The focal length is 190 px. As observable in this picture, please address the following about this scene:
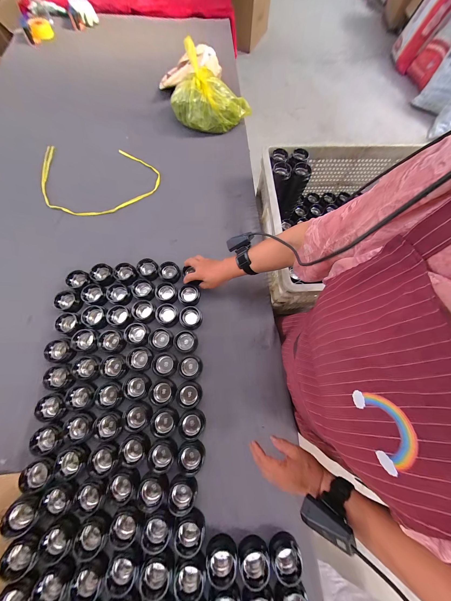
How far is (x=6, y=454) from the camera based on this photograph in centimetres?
53.5

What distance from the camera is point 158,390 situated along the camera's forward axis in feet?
1.71

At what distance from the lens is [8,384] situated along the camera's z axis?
61.6cm

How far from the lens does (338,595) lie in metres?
0.83

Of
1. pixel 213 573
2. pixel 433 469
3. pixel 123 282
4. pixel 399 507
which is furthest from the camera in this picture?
pixel 123 282

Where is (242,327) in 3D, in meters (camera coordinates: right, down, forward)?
(0.052, 0.084, 0.607)

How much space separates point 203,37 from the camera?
1223mm

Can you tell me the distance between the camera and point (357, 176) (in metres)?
0.81

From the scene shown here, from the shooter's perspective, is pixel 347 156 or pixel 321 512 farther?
pixel 347 156

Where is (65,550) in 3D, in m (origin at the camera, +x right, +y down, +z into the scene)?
(-0.341, 0.534, 0.412)

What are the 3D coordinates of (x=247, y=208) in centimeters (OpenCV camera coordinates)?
(8.5, -35.7, 75.3)

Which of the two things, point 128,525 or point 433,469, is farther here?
point 128,525

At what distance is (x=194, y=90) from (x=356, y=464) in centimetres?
117.6

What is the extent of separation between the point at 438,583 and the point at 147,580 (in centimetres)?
51.1

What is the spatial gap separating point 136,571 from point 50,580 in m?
0.17

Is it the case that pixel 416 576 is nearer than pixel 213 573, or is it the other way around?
pixel 416 576

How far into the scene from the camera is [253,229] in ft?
2.44

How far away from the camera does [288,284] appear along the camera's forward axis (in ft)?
1.72

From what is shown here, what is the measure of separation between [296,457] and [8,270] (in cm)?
97.2

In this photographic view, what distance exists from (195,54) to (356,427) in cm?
132.8

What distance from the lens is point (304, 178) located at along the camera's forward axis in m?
0.66

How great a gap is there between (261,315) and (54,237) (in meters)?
0.77

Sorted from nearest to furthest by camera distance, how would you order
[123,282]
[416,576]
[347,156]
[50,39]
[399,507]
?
[399,507] < [416,576] < [123,282] < [347,156] < [50,39]
